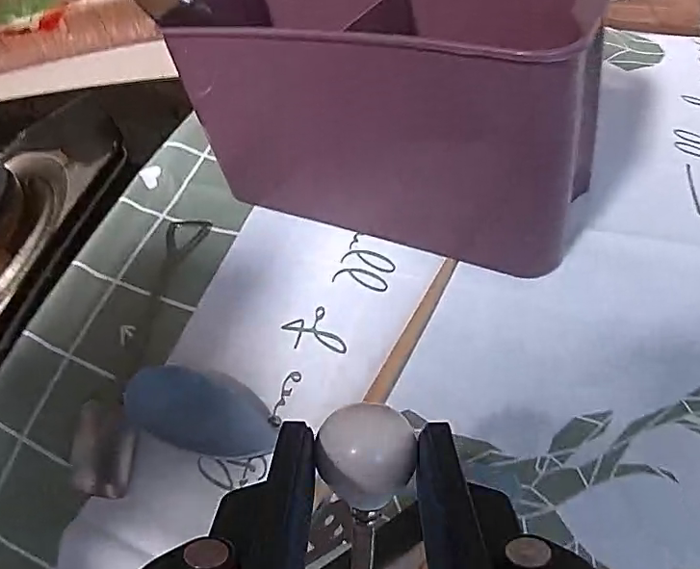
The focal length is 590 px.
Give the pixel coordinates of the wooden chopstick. (416,322)
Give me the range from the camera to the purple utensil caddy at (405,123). Approx. 0.212m
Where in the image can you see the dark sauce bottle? Not in the image
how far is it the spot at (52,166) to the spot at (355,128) Approx. 0.269m
